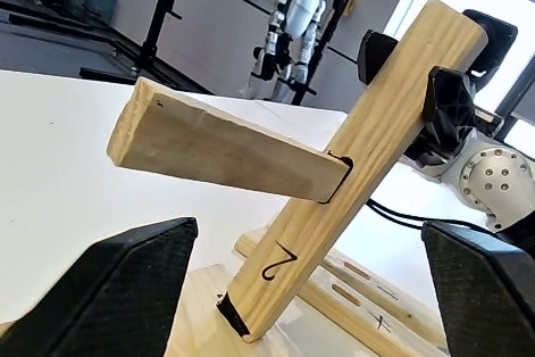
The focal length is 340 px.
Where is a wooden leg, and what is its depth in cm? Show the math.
Pixel: (379, 129)
Opposite edges: (231, 324), (462, 16)
Size in the image = sqrt((462 - 231)^2 + (324 - 16)^2) = 385 px
Actual size: about 23.2 cm
Depth = focal length * actual size / size in the image = 340 * 23.2 / 385 = 20.5 cm
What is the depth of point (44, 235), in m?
0.250
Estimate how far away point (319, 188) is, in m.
0.198
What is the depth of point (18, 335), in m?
0.058
